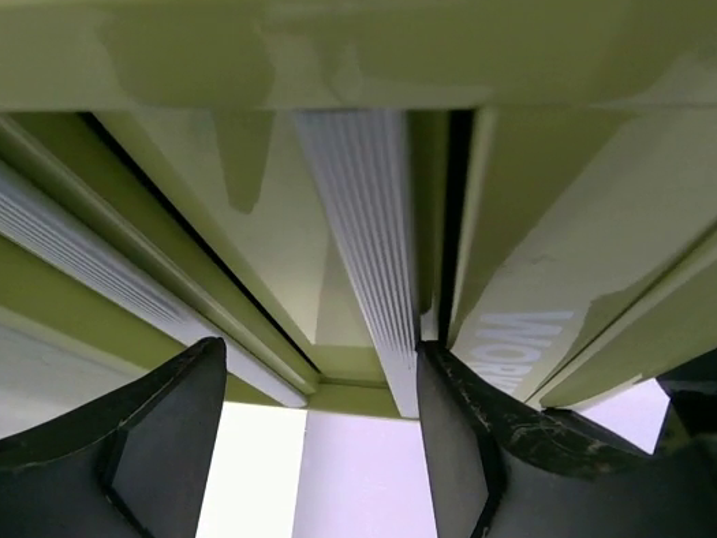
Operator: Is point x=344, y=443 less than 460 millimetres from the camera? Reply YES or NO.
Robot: NO
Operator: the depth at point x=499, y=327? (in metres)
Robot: 0.117 metres
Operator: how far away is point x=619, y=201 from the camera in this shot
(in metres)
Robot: 0.067 metres
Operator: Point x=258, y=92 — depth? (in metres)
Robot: 0.054 metres
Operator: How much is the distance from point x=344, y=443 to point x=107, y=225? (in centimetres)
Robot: 58.9 centimetres
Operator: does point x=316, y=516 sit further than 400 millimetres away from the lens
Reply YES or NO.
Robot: YES
